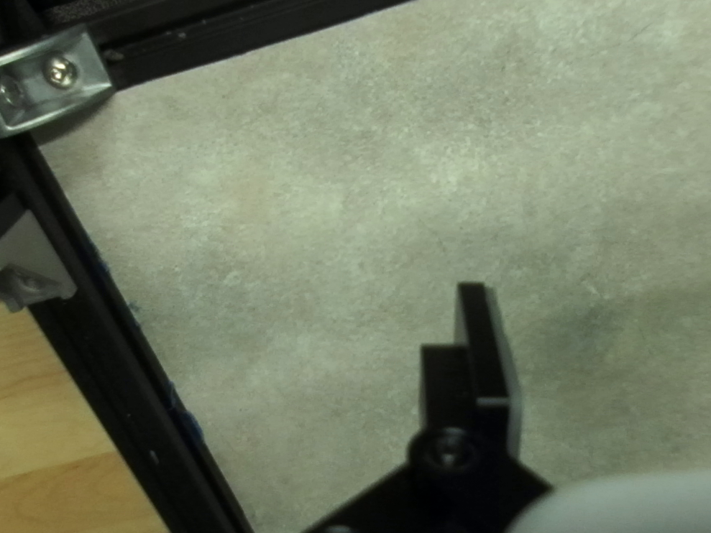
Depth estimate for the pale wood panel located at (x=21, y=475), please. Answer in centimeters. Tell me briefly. I'd say 30.4 centimetres.
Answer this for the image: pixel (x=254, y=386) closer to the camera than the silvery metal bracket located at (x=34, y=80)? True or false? False.
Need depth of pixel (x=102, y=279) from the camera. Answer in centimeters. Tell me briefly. 25.2 centimetres or so.
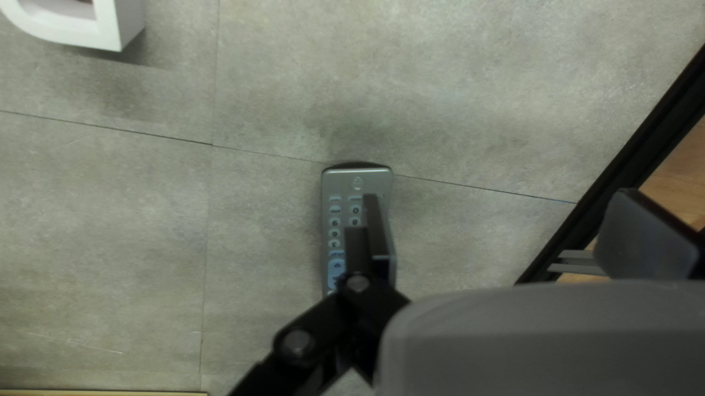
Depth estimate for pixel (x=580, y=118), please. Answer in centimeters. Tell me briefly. I'd say 28.2 centimetres.
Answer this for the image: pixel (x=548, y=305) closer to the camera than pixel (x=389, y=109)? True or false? True.
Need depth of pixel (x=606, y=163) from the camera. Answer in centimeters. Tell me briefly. 31.1 centimetres or so.
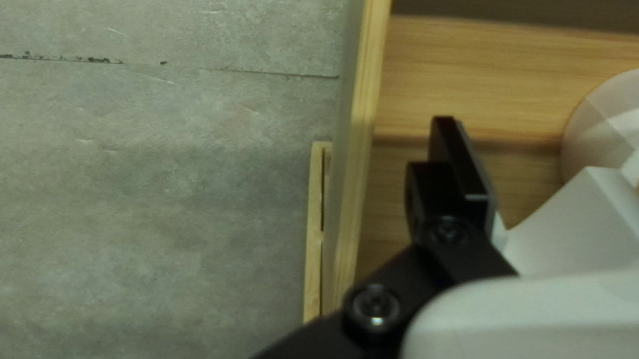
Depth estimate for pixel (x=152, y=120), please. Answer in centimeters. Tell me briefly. I'd say 32.4 centimetres.
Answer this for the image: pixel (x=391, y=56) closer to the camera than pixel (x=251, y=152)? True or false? True.
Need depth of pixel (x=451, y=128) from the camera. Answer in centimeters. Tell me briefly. 14.2 centimetres or so.
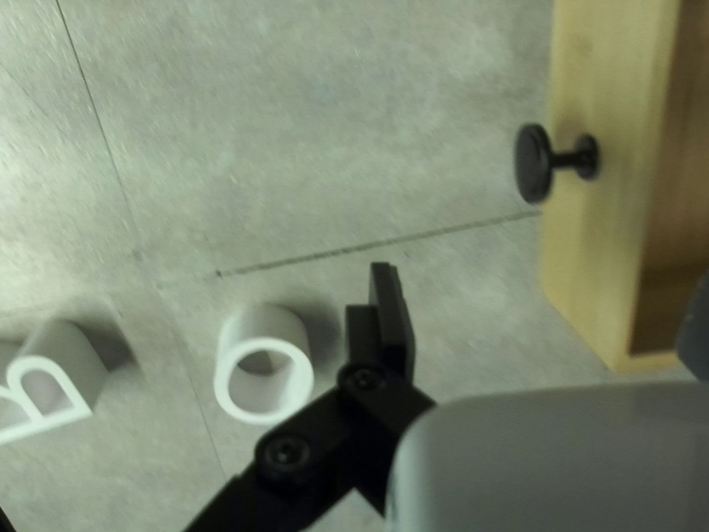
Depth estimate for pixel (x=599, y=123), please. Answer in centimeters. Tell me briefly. I'd say 20.0 centimetres.
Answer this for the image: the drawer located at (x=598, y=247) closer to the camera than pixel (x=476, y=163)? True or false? True.
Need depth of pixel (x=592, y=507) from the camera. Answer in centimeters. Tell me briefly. 6.6 centimetres or so.
